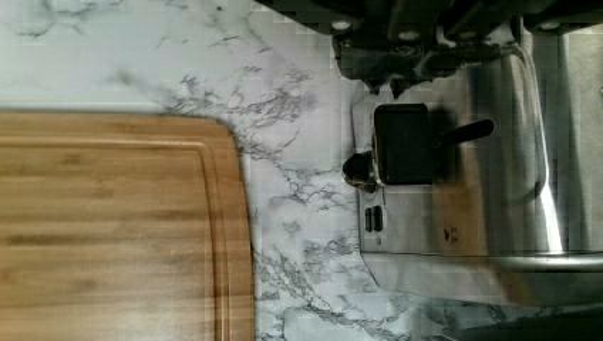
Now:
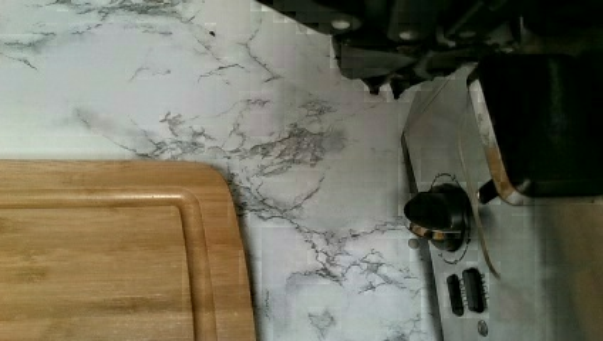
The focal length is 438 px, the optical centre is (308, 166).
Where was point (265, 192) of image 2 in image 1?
[256, 140]
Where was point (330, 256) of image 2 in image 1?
[300, 186]
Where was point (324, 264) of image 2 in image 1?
[295, 192]
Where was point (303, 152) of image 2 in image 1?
[285, 111]
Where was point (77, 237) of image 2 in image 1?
[131, 169]
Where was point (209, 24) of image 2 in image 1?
[216, 0]
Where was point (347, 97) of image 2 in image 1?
[321, 68]
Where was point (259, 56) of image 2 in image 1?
[255, 29]
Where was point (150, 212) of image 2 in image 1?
[178, 154]
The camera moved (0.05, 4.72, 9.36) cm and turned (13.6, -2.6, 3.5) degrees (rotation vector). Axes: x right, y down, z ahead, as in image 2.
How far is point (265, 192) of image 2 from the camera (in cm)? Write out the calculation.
Match in image 1: (256, 140)
Lens distortion: small
Corrected for the turn = (256, 140) rotated by (-13.6, 2.6, -3.5) degrees = (277, 247)
Parallax in y = 247 − 192 = 55 px
Pixels from centre = 247 − 166 = 81 px
Depth = (focal length × move down − pixels from centre × move ahead) / parallax = (438 × 4.72 − 81 × 9.36) / 55 = (2067.36 − 758.16) / 55 = 1309.2 / 55 = 23.8 cm
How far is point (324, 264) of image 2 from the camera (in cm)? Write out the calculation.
Match in image 1: (295, 192)
Lens distortion: small
Corrected for the turn = (295, 192) rotated by (-13.6, 2.6, -3.5) degrees = (320, 300)
Parallax in y = 300 − 264 = 36 px
Pixels from centre = 300 − 166 = 134 px
Depth = (focal length × move down − pixels from centre × move ahead) / parallax = (438 × 4.72 − 134 × 9.36) / 36 = (2067.36 − 1254.24) / 36 = 813.12 / 36 = 22.6 cm
